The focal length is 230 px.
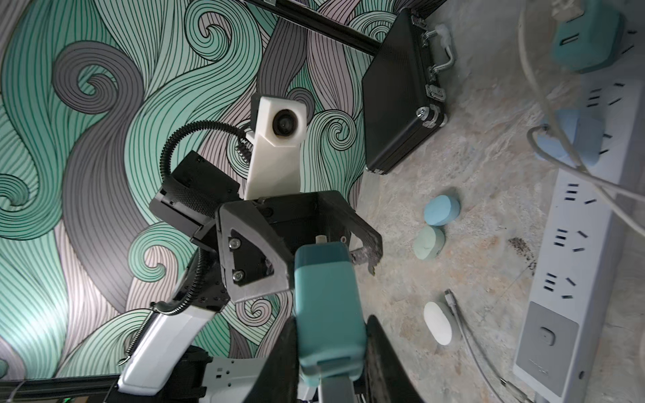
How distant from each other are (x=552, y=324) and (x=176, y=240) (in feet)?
2.544

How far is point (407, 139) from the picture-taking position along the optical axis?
0.446m

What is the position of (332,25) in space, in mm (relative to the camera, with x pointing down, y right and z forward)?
(-464, 11, 647)

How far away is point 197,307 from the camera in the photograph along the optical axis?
0.275 m

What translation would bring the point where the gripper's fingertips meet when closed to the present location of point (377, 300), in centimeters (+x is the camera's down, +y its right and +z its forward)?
(17.0, 11.4, 43.6)

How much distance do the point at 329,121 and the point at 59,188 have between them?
713mm

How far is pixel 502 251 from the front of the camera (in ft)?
0.953

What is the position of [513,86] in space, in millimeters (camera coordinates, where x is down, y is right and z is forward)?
(-145, 255, 312)

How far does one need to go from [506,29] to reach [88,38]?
86.6cm

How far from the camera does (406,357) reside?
0.419 m

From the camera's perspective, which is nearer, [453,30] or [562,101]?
[562,101]

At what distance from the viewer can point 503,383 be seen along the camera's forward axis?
268 mm

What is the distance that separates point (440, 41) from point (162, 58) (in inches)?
26.07

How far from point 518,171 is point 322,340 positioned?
1.088 feet

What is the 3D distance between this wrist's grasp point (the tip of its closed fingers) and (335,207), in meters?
0.095

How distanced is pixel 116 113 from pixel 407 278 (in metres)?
0.781

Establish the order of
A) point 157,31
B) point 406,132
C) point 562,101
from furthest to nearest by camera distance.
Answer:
point 157,31
point 406,132
point 562,101

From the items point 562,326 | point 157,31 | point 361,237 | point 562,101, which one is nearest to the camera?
point 361,237

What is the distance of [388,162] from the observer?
0.514m

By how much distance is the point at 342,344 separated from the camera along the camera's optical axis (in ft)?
0.253

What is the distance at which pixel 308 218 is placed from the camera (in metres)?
0.203

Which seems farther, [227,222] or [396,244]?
[396,244]

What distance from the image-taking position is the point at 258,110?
0.579ft

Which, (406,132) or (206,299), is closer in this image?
(206,299)

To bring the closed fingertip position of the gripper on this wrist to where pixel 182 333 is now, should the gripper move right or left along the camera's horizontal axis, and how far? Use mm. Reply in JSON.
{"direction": "left", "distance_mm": 190}

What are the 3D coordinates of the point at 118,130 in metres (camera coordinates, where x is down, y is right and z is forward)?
(-0.163, -0.534, 0.574)

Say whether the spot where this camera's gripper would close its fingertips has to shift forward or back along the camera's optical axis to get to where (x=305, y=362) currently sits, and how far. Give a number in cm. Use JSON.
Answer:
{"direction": "back", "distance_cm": 1.9}
